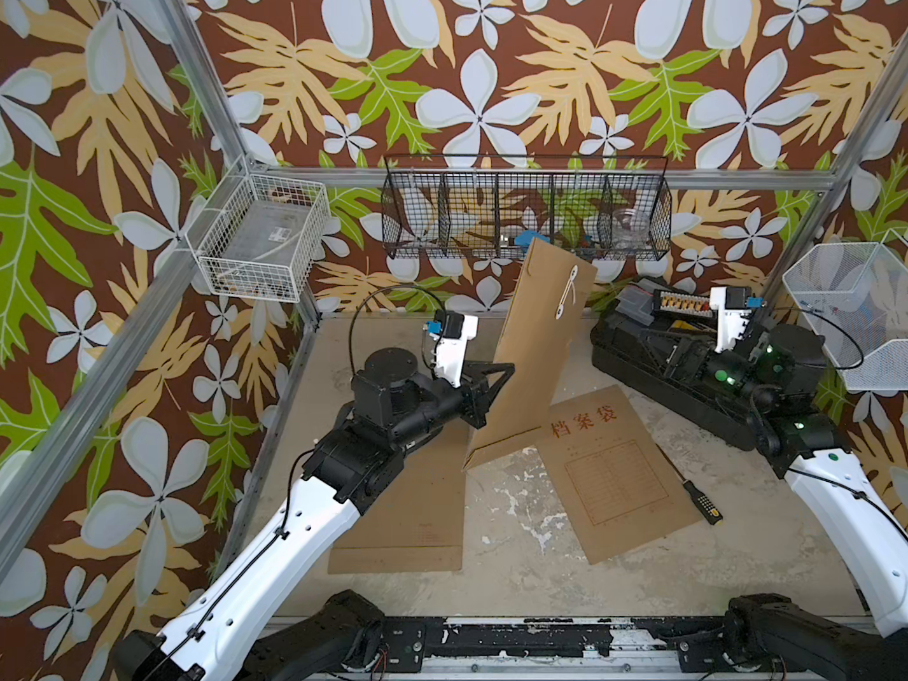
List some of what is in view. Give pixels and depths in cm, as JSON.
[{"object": "black yellow screwdriver", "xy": [713, 515], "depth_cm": 86.9}, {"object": "black wire basket", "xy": [499, 206], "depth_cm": 98.5}]
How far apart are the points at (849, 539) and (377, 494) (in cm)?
48.9
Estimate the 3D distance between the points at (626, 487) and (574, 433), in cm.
15.4
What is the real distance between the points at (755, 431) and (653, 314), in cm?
44.7
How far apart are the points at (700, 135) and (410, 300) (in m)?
0.77
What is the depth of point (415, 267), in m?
1.16
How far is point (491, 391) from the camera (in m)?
0.64
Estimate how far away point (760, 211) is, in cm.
103.1
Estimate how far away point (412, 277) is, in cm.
117.8
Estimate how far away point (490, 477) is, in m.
0.95
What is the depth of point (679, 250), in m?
1.11
